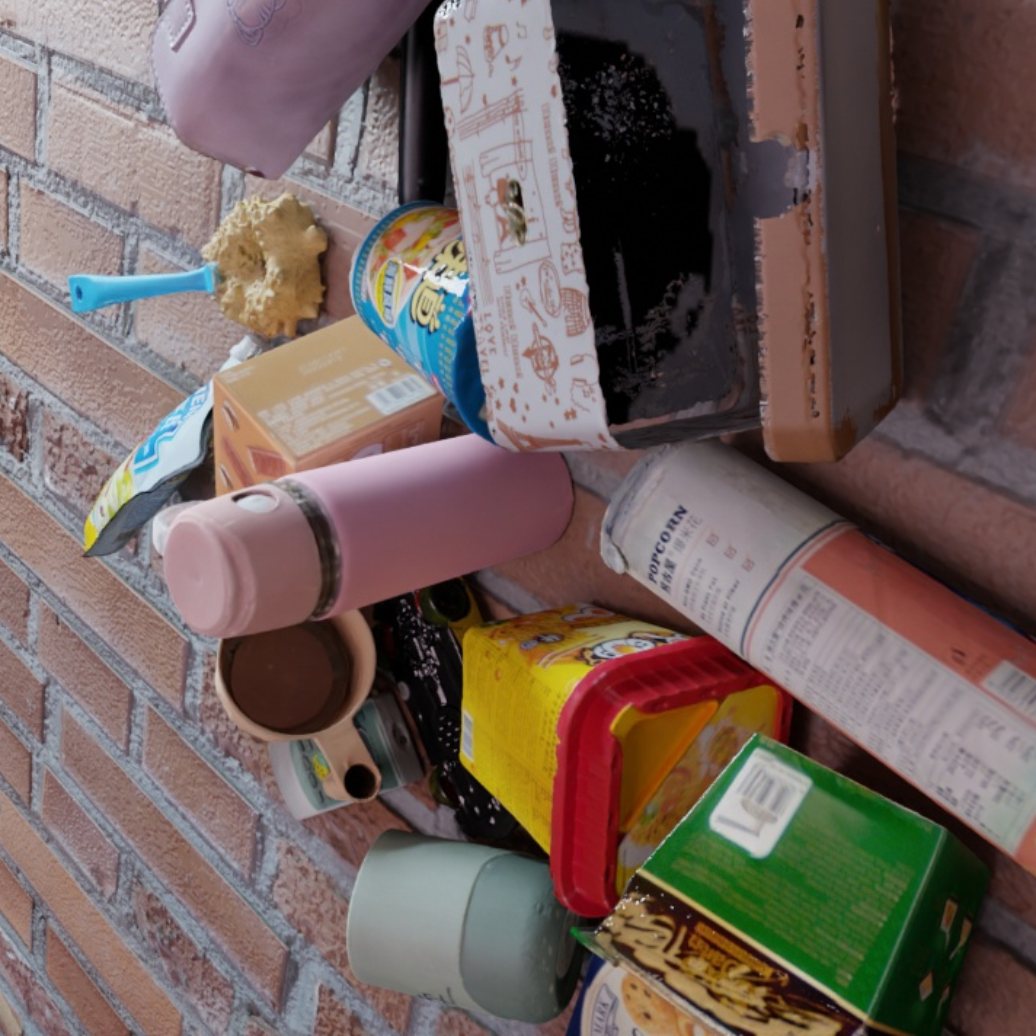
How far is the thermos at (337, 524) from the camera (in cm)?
61.7
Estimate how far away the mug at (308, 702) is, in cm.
74.4
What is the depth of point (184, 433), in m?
0.817
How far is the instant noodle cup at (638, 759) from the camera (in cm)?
59.4
